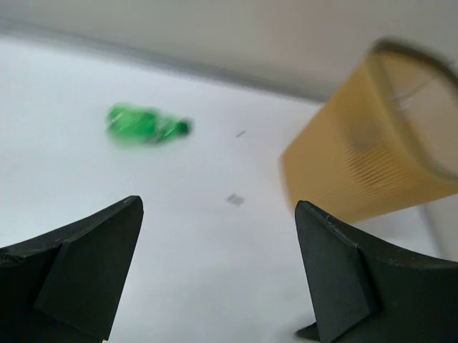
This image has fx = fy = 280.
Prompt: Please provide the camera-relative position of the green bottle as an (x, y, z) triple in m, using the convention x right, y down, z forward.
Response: [-0.154, -0.087, 0.510]

